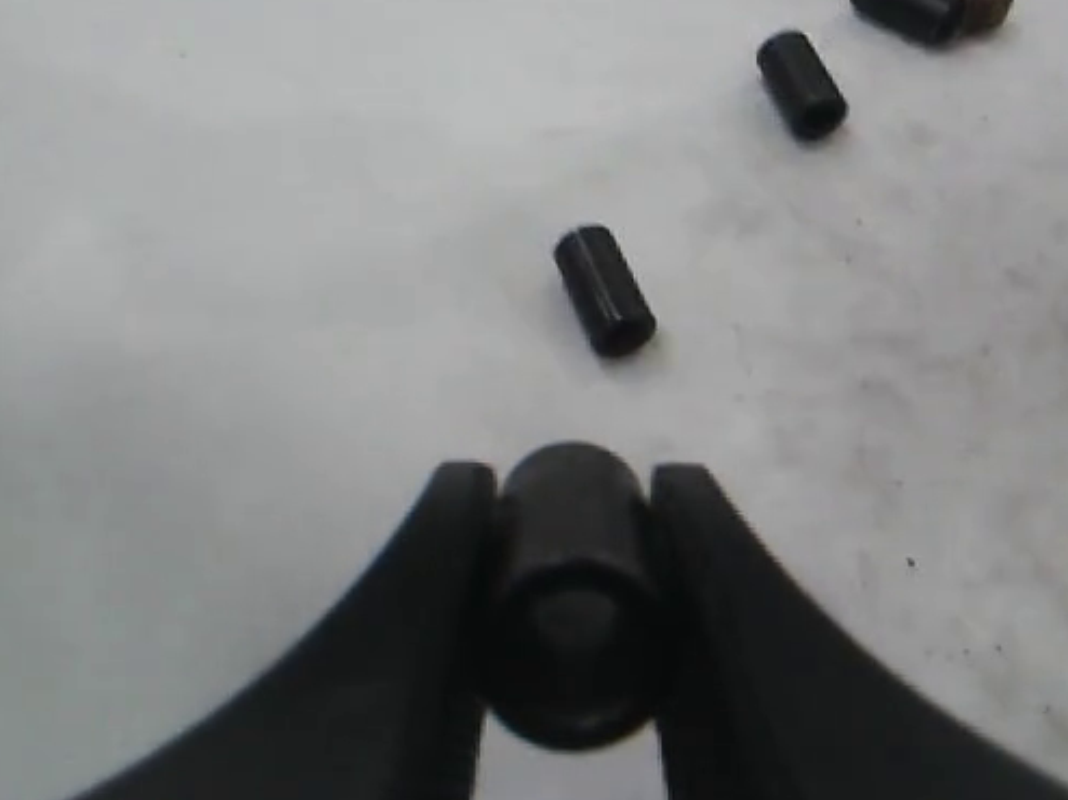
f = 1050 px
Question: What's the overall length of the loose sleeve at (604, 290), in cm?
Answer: I'd say 3.9 cm.

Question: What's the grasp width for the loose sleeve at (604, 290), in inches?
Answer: About 0.7 in.

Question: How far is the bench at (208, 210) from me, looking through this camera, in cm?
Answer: Depth: 32.7 cm.

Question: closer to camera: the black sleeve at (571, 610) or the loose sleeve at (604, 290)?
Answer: The black sleeve, it seems.

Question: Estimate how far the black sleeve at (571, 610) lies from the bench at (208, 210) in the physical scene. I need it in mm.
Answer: I'd say 263 mm.

